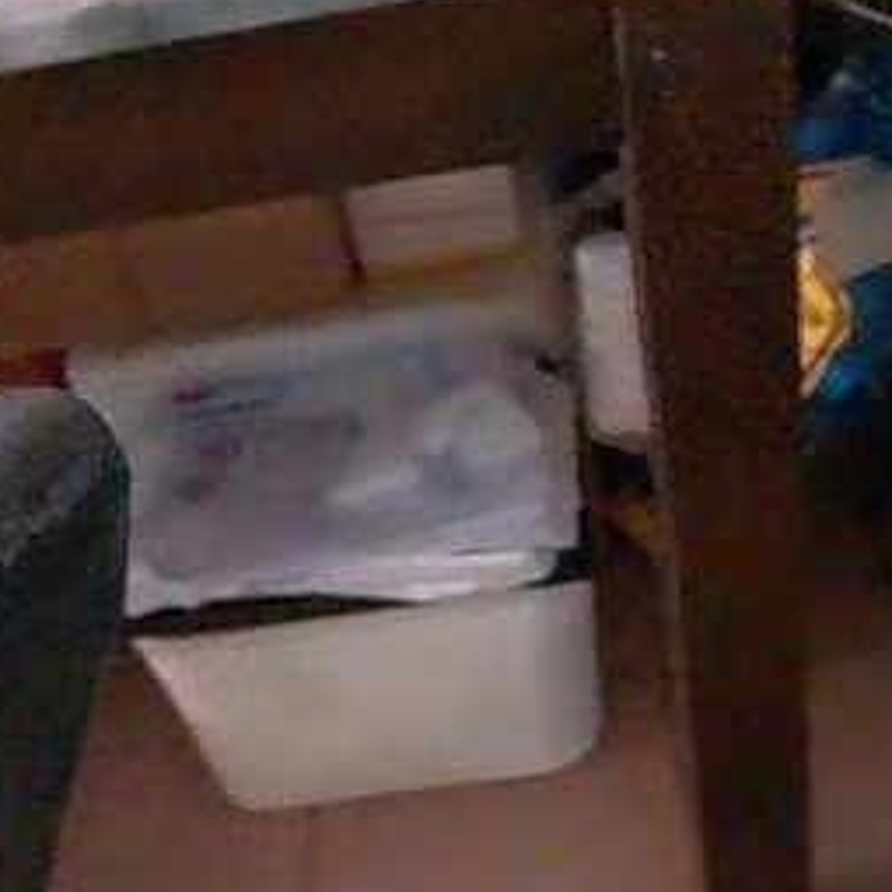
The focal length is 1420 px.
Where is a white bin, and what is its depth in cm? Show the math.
Pixel: (473, 687)
Endpoints: (190, 726), (596, 673)
Size in the image = √((596 − 190)² + (726 − 673)²) = 409 px
True size ≈ 29.9 cm
Distance from the camera = focal length × true size ÷ size in the image = 1420 × 29.9 ÷ 409 = 103.8 cm
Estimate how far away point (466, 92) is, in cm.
50.4
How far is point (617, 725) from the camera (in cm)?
111.4
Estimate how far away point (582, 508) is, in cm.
94.8
